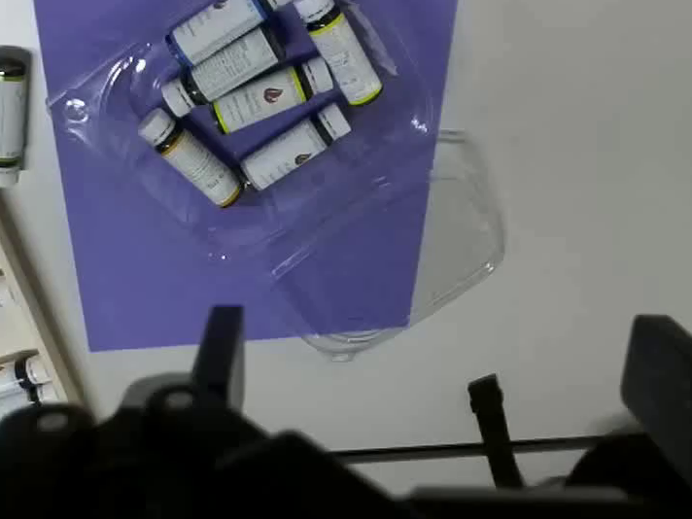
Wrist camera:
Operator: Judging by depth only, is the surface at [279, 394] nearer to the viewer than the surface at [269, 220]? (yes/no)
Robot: No
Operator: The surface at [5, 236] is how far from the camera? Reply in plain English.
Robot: The surface at [5, 236] sits about 47.7 cm away.
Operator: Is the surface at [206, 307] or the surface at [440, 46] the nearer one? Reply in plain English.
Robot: Should be the surface at [440, 46].
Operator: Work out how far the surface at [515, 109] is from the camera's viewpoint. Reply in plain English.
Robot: Estimated at 50.9 cm.
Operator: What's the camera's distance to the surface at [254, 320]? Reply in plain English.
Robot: That's 56.4 cm.
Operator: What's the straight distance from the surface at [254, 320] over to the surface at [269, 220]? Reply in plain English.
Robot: They're about 9.4 cm apart.
